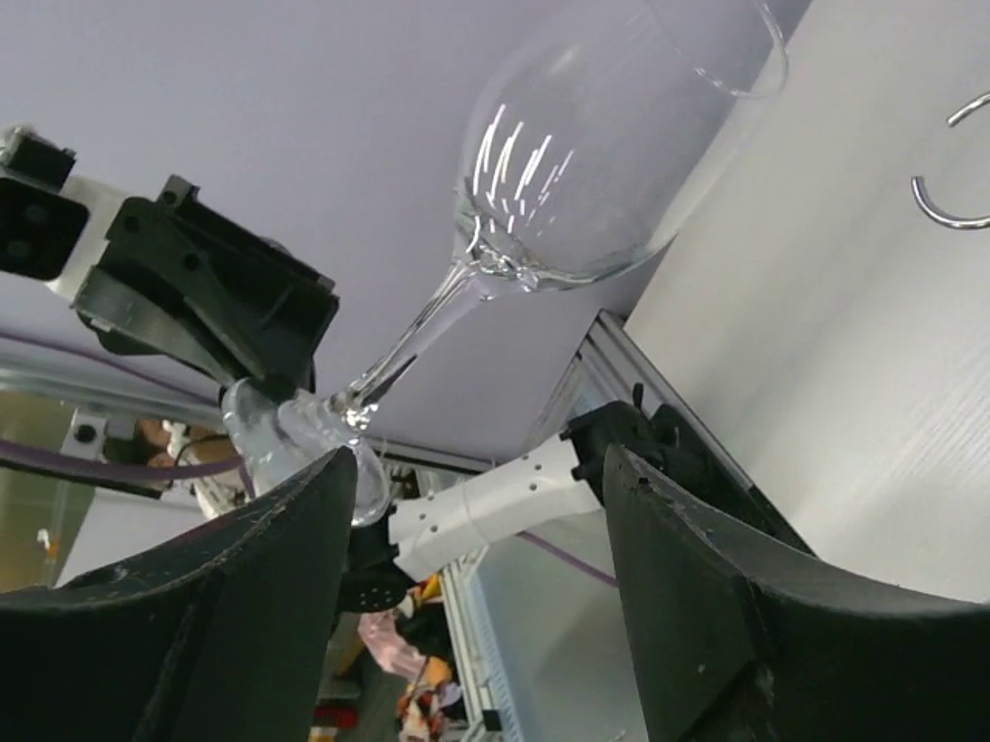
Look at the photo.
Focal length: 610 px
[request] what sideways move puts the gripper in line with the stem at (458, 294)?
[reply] left by 0.3 in
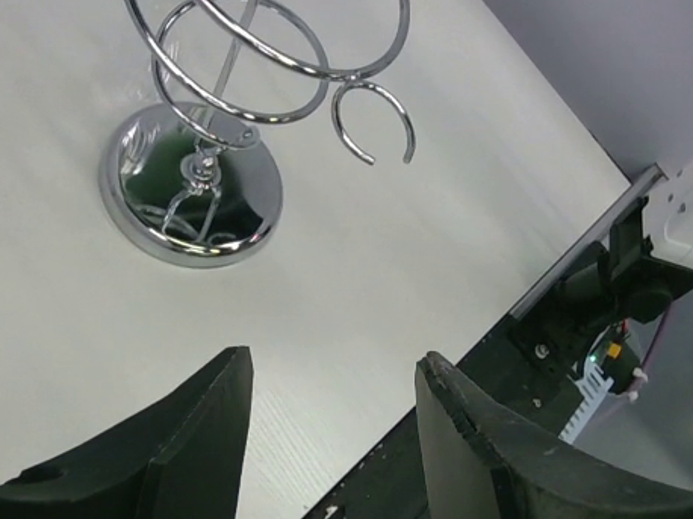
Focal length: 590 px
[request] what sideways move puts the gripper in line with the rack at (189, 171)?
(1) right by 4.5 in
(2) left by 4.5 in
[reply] 2
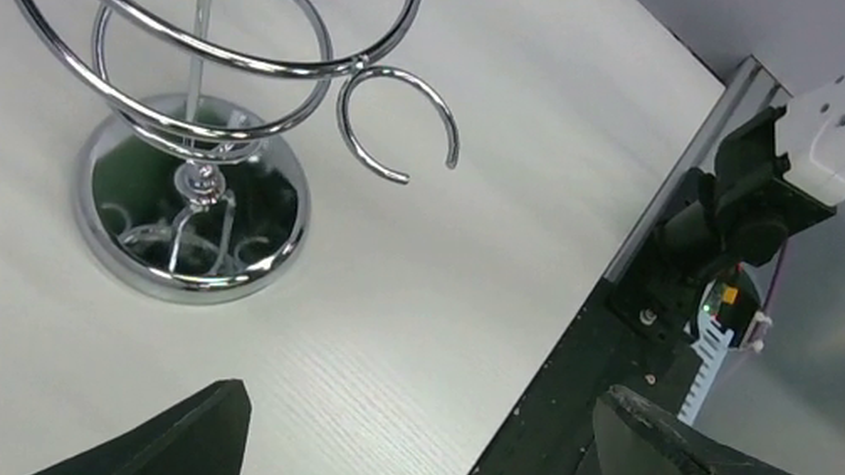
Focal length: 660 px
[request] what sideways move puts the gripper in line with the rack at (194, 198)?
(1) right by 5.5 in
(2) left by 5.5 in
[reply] 2
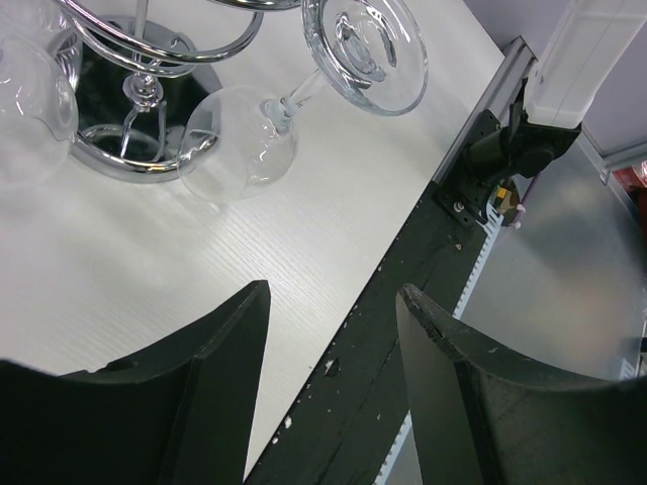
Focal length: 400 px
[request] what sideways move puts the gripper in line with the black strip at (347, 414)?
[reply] right by 0.7 in
